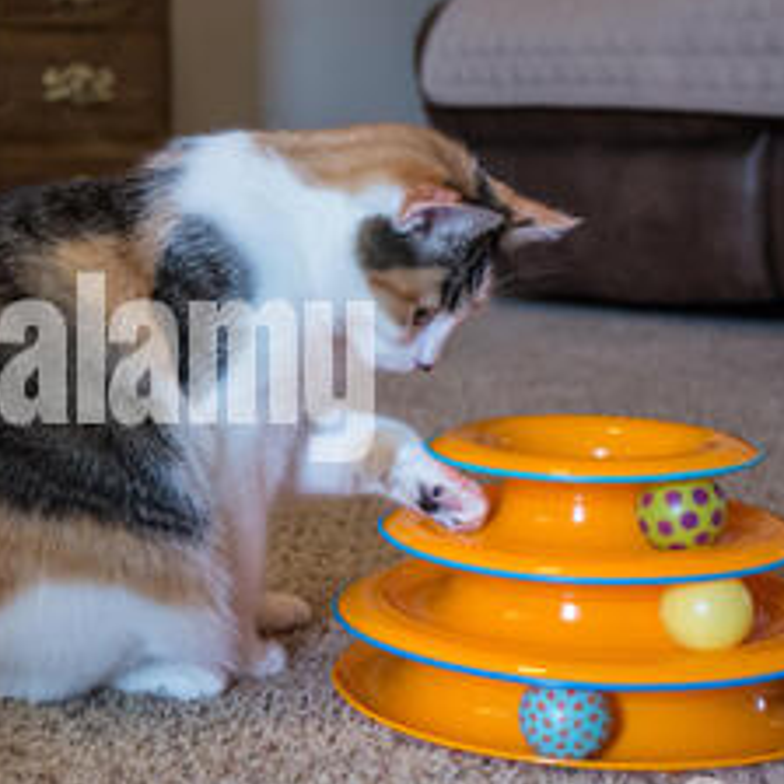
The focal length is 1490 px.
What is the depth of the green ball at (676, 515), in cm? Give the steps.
Edges: (635, 512), (728, 512)
Real span ~ 5.8 cm
Span in the image = 728 - 635 = 93 px
Distance from the camera = focal length * real span / span in the image = 1490 * 5.8 / 93 = 92.9 cm
